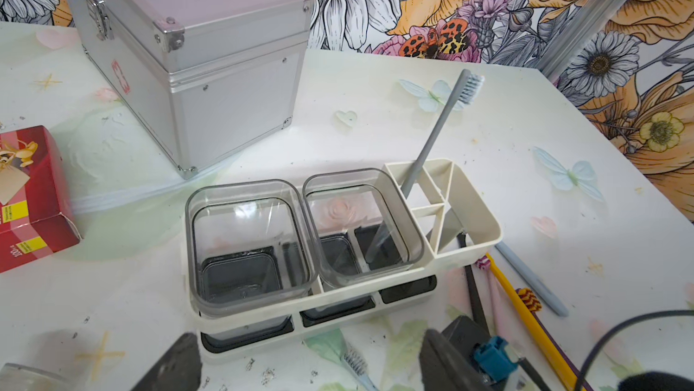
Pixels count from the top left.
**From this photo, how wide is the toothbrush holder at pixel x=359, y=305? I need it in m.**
I'd say 0.128 m.

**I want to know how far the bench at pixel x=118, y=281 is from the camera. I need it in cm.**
Estimated at 26.8 cm.

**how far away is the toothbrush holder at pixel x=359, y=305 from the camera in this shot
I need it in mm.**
About 279 mm from the camera.

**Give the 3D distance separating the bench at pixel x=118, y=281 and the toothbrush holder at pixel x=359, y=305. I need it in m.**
Around 0.209 m.

